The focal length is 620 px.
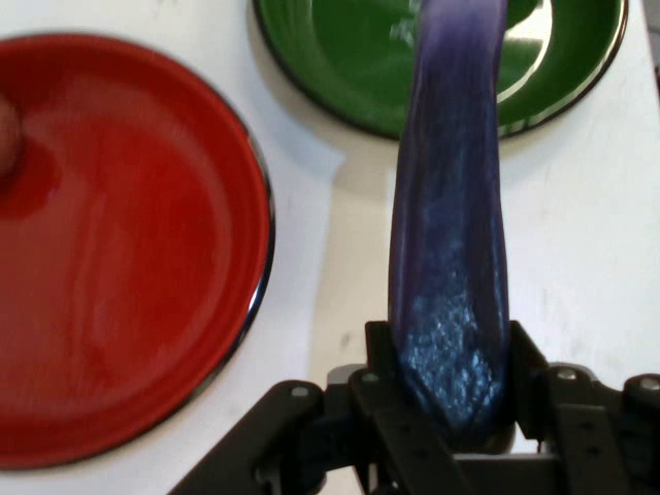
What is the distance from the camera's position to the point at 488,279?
0.539ft

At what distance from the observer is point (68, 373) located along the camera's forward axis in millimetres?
330

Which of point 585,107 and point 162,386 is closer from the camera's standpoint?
point 162,386

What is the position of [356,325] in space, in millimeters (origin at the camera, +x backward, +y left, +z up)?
(-343, -14, -43)

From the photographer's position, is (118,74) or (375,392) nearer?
(375,392)

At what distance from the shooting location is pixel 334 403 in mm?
137

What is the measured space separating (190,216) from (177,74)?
0.080 metres

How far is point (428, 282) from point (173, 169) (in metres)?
0.238

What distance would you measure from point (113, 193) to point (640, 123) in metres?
0.317

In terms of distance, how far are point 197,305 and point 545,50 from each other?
0.264 m

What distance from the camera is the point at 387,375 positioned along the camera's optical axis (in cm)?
14.0

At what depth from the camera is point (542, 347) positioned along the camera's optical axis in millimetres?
339

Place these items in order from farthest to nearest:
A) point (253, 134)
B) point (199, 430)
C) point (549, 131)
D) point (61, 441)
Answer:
point (549, 131) → point (253, 134) → point (199, 430) → point (61, 441)

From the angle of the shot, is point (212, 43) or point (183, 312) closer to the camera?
point (183, 312)

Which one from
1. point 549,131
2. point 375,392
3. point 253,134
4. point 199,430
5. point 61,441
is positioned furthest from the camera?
point 549,131

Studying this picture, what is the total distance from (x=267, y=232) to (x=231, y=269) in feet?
0.108

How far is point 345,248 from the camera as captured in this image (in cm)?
35.7

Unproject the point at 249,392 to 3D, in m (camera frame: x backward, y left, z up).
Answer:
(-0.332, 0.043, -0.078)

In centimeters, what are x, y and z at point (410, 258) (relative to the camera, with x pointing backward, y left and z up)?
(-16.8, -2.2, -0.3)

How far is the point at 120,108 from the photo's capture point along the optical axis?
1.220 ft

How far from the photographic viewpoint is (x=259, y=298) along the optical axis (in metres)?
0.323

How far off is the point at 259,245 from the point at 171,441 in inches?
4.37

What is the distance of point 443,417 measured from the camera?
0.151m
